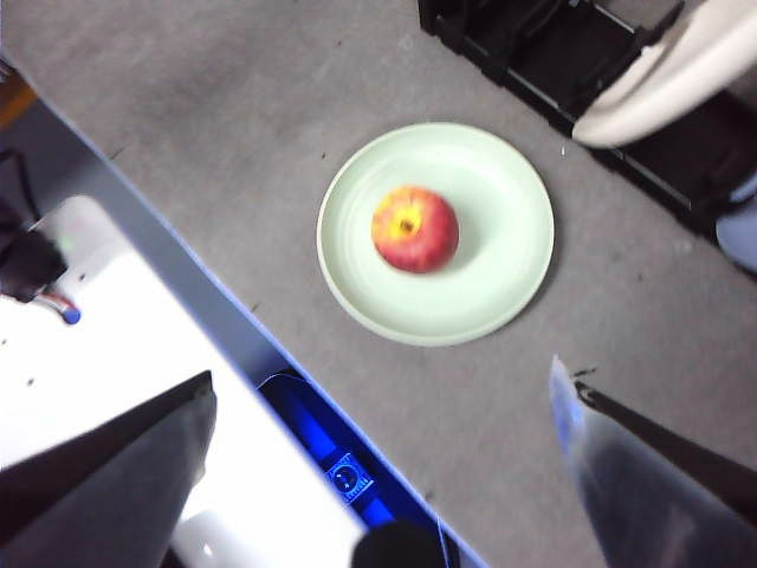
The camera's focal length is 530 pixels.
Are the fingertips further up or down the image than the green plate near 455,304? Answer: Down
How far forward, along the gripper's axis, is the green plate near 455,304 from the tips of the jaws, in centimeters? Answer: 29.7 centimeters
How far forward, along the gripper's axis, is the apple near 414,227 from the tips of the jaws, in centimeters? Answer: 27.7 centimeters
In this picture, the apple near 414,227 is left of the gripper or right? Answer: Right
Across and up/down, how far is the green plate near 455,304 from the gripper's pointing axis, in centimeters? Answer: Right 5.8 centimeters, down 10.8 centimeters
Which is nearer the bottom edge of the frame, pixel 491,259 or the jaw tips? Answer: The jaw tips
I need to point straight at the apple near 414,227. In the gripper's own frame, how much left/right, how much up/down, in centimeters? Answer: Right 2.1 centimeters, down 3.5 centimeters
